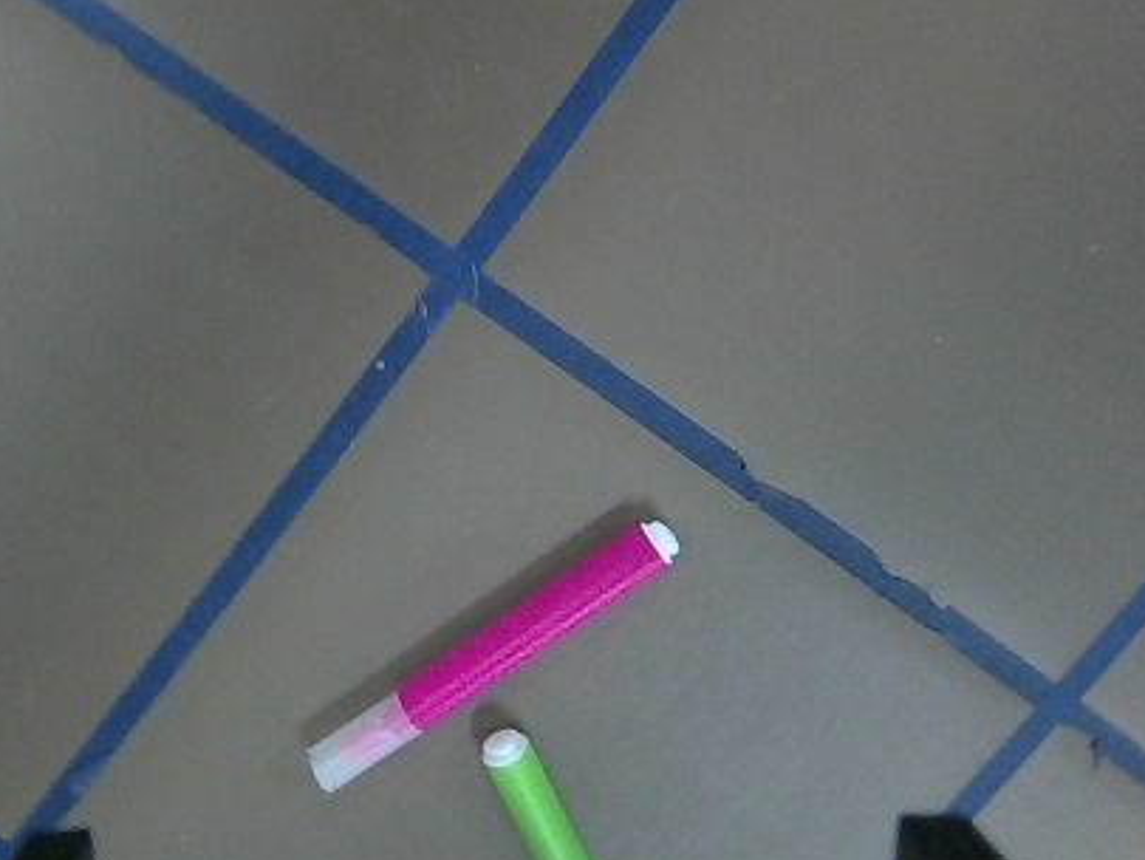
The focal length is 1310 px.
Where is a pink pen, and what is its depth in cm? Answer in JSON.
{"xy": [640, 555], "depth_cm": 38.1}
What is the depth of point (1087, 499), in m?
0.390
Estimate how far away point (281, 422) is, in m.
0.384
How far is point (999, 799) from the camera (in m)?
0.415
